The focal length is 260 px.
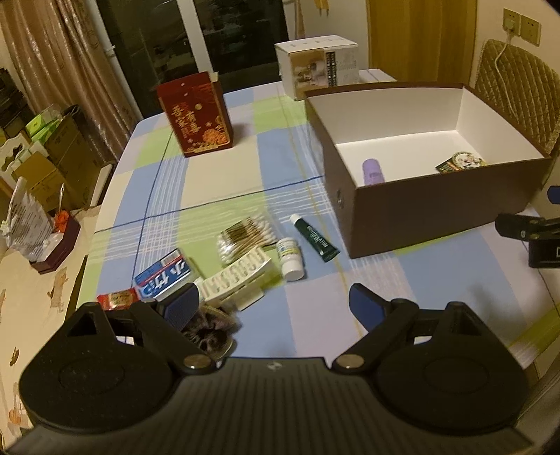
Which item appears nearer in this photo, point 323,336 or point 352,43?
point 323,336

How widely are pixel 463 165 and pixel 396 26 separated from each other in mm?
563

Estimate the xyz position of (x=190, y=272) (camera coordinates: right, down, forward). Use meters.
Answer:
(-0.103, 0.060, 0.304)

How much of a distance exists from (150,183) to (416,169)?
502 mm

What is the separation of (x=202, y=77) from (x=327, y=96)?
8.54 inches

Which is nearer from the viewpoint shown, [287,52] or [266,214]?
[266,214]

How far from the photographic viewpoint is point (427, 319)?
0.08 meters

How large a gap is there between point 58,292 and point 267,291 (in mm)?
883

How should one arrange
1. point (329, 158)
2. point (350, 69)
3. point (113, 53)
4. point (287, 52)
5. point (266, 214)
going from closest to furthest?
point (329, 158)
point (266, 214)
point (287, 52)
point (350, 69)
point (113, 53)

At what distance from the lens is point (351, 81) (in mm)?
585

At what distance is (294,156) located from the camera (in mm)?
463

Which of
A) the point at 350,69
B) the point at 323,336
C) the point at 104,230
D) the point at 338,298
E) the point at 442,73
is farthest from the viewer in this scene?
the point at 442,73

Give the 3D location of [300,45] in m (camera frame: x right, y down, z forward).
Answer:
(0.064, -0.441, 0.535)

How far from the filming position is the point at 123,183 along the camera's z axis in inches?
20.05

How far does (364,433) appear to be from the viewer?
3.6 cm

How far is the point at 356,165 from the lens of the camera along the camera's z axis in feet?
1.37

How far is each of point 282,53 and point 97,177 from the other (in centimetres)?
120.9

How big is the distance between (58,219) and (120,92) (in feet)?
3.35

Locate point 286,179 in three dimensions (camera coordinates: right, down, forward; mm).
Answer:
(19, -74, 427)

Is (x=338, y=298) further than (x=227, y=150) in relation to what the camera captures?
No

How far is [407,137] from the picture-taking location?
0.45m

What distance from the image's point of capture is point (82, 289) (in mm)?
344

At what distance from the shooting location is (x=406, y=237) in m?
0.29
